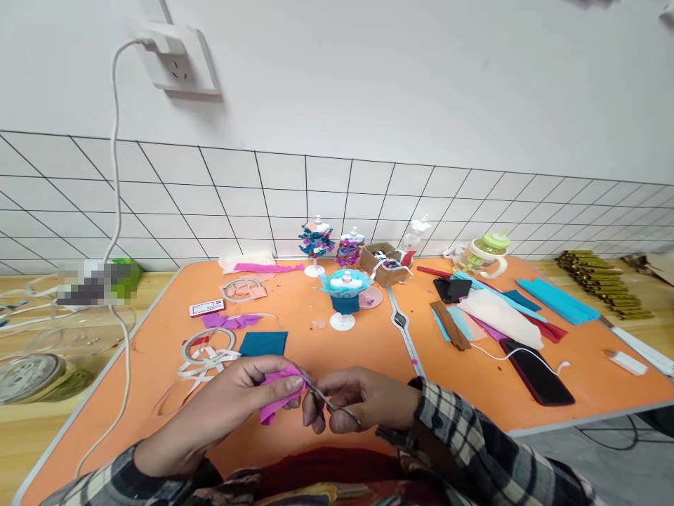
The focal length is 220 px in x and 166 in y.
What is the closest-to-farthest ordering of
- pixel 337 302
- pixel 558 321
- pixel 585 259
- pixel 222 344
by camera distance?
1. pixel 337 302
2. pixel 222 344
3. pixel 558 321
4. pixel 585 259

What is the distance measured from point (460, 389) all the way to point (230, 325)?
53.0 cm

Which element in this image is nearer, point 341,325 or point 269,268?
point 341,325

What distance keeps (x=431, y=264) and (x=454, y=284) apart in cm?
16.9

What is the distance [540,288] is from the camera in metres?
0.67

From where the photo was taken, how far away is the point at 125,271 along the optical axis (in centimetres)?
68.0

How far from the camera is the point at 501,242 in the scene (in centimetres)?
56.3

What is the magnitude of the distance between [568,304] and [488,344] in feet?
1.23

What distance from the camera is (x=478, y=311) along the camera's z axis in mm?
559

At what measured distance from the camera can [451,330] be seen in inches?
20.24

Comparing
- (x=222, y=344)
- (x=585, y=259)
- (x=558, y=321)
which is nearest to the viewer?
(x=222, y=344)

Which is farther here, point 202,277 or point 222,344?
point 202,277

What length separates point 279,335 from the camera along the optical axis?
0.51 m

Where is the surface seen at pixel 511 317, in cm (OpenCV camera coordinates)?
(46.6, 22.8, 53.6)

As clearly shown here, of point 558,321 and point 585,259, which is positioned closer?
point 558,321

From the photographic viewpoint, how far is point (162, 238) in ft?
2.14

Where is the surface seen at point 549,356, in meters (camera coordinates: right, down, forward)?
(0.541, 0.349, 0.497)

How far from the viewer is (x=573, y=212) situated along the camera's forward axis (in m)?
0.66

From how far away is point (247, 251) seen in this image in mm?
687

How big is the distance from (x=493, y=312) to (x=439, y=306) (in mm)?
142

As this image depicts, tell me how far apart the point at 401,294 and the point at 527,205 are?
1.767 feet

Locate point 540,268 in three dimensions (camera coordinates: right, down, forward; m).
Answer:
(0.818, 0.085, 0.797)

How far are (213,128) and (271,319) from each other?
0.53m
